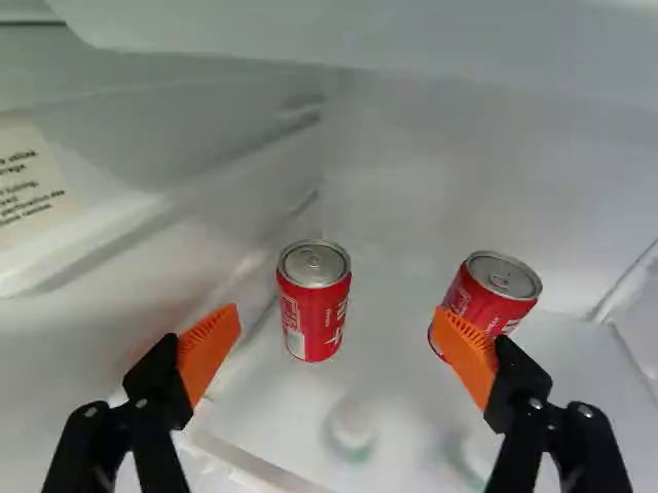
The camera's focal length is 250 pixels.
Which is farther out, the surface at column 143, row 392 or the soda can at column 314, row 309?
the soda can at column 314, row 309
I'm trying to tell which is farther from the camera, the surface at column 553, row 316 or the surface at column 348, row 451.
the surface at column 553, row 316
Determine the distance from the soda can at column 314, row 309 to the surface at column 348, row 451. Report lengths in m.
0.133m
